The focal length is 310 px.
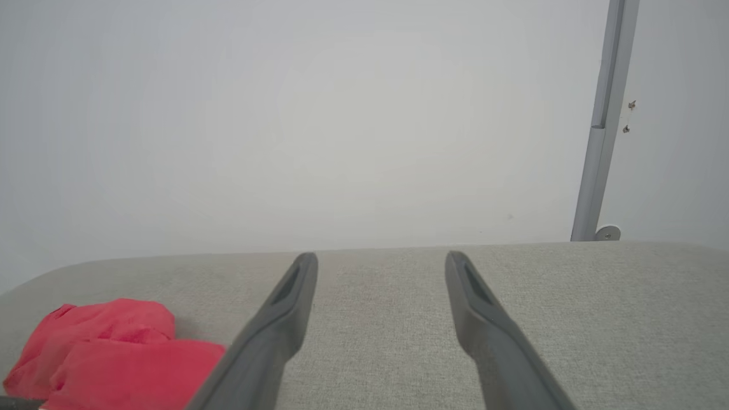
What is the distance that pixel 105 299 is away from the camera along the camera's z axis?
41.4 centimetres

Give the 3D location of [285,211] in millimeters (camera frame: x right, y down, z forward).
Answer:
(-148, 14, 602)

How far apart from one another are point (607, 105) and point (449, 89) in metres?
0.267

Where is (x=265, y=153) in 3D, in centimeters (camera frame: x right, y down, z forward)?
(-17.1, -8.9, 55.4)

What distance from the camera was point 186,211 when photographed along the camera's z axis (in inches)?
24.92

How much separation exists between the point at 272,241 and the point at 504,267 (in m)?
0.445

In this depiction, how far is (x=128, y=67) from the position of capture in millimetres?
520

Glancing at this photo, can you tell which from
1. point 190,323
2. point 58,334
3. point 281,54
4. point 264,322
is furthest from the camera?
point 281,54

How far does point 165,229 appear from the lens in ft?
2.175

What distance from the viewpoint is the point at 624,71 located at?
46.2 centimetres

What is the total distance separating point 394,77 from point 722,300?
44.9 centimetres

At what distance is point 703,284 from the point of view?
287 mm

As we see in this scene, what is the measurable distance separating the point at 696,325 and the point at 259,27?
23.89 inches

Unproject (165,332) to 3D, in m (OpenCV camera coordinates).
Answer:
(-0.172, 0.111, 0.273)

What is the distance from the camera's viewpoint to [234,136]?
548 mm

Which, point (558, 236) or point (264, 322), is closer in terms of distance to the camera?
point (264, 322)

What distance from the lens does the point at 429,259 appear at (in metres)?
0.383

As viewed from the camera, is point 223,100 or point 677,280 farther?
point 223,100

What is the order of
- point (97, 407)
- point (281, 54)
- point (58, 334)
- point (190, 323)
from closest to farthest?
point (97, 407) < point (58, 334) < point (190, 323) < point (281, 54)

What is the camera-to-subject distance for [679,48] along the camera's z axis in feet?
1.433

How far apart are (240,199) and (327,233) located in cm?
17.8

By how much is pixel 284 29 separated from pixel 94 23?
31.9 cm

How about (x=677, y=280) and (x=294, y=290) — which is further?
(x=677, y=280)
